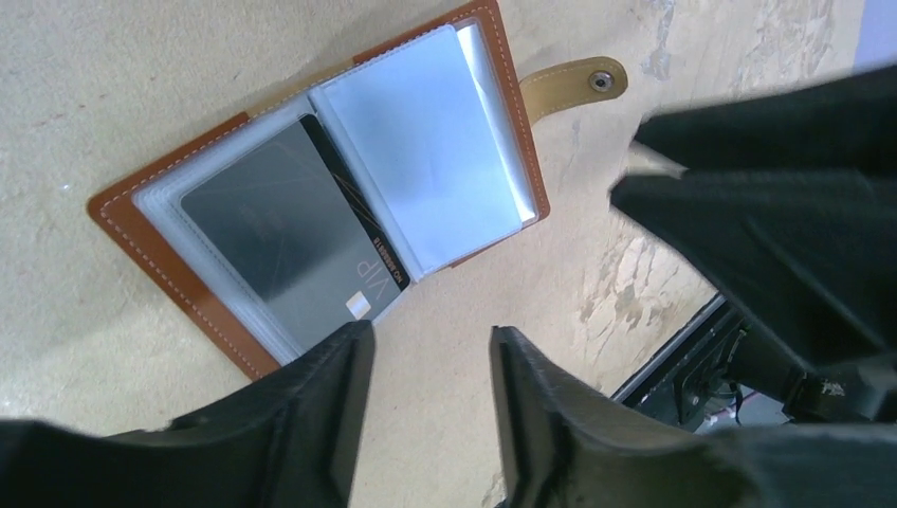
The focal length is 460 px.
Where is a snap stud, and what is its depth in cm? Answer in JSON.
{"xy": [602, 80], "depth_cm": 21.1}
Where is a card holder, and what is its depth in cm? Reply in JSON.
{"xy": [127, 217], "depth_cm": 14.2}
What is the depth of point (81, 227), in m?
0.141
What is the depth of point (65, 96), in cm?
13.0
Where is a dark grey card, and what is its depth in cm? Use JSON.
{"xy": [280, 249], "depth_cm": 16.2}
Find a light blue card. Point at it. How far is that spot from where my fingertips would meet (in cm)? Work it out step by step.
Where the fingertips would meet: at (431, 332), depth ≈ 14.8 cm
Light blue card: at (423, 148), depth ≈ 18.5 cm
Ahead = object depth - fingertip depth = 18.5 - 14.8 = 3.7 cm
Right of the fingertips ≈ -0.5 cm
Down from the fingertips ≈ -6.9 cm
Total distance = sqrt(ahead^2 + right^2 + down^2) = sqrt(3.7^2 + (-0.5)^2 + (-6.9)^2) = 7.8 cm
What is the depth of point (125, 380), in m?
0.161
